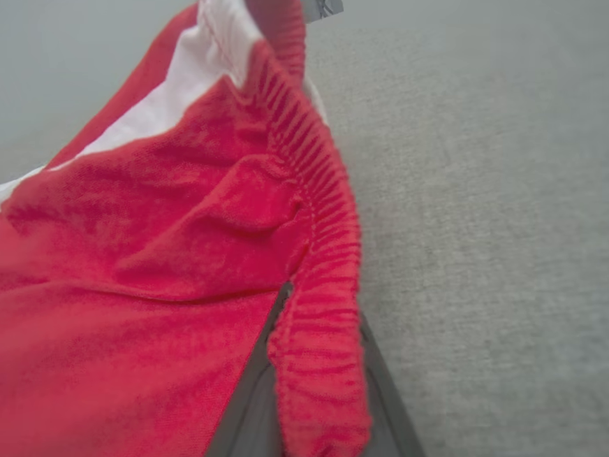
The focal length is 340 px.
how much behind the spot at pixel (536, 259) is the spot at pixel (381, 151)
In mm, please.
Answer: 46
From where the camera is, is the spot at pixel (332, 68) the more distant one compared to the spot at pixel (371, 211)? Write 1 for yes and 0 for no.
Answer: 1
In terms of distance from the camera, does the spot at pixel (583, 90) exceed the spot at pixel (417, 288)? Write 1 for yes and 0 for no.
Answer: 1
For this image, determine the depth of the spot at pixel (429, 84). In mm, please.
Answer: 156
